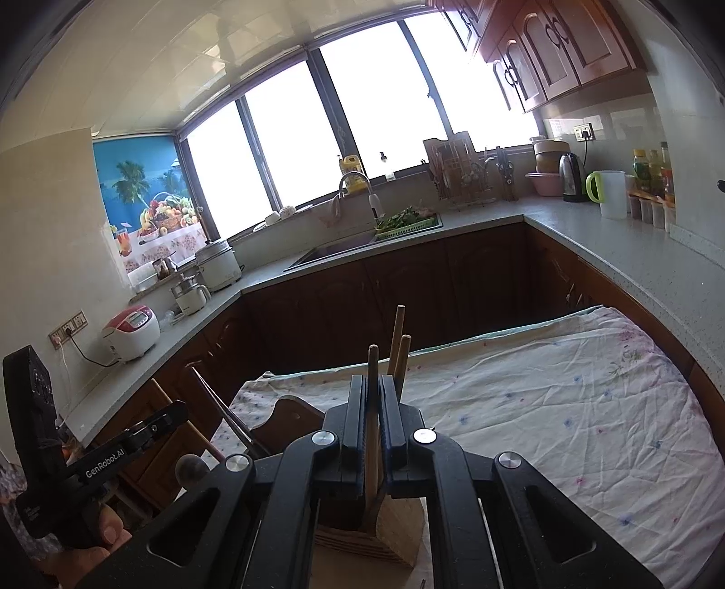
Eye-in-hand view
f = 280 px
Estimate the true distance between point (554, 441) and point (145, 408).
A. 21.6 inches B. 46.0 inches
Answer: B
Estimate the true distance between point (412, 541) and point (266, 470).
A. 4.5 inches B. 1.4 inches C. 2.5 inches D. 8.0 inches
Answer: D
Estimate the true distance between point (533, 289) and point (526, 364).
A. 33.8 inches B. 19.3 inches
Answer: A
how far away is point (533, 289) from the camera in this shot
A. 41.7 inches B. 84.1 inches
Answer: A
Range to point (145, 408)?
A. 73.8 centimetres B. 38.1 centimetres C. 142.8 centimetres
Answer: A
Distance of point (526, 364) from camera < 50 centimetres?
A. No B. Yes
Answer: B
